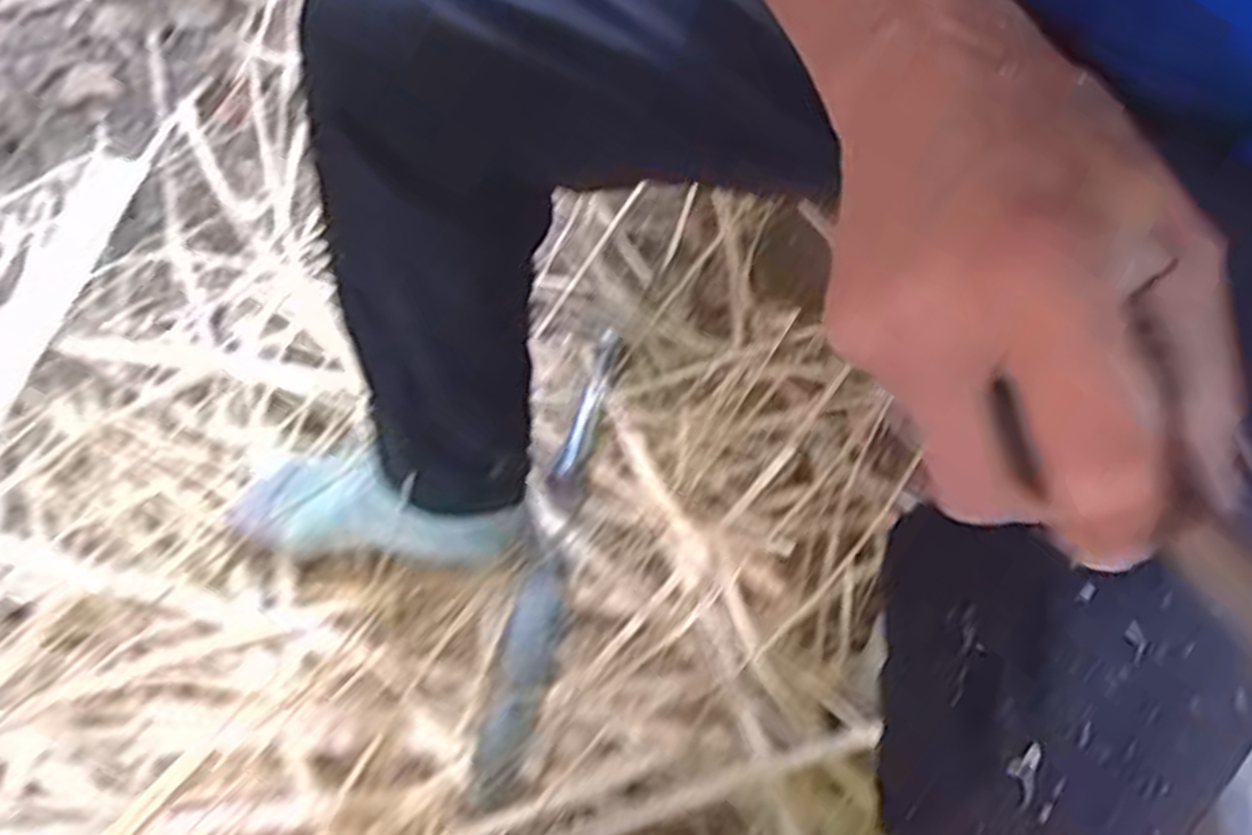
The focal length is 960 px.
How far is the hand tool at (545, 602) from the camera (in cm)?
77.8
